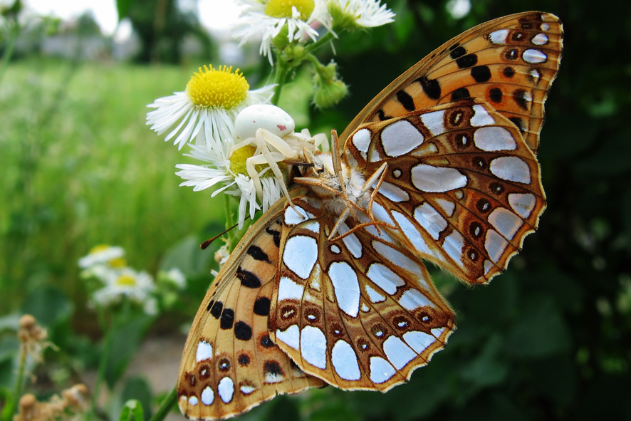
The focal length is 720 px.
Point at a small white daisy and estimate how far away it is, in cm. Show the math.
Pixel: (205, 107)
Endpoints: (151, 128), (273, 85)
Apparent size = √((273 - 151)² + (128 - 85)²) = 129 px
Physical size ≈ 1.4 cm
Depth = focal length × physical size / apparent size = 720 × 1.4 / 129 = 7.8 cm
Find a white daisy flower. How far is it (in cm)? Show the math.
Pixel: (252, 159)
Endpoints: (194, 190), (323, 134)
Apparent size = √((323 - 194)² + (190 - 134)²) = 141 px
Physical size ≈ 1.4 cm
Depth = focal length × physical size / apparent size = 720 × 1.4 / 141 = 7.1 cm
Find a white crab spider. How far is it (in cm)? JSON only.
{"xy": [273, 142], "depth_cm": 7.1}
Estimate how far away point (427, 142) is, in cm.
7.3
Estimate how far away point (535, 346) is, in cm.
10.3
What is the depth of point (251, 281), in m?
0.067
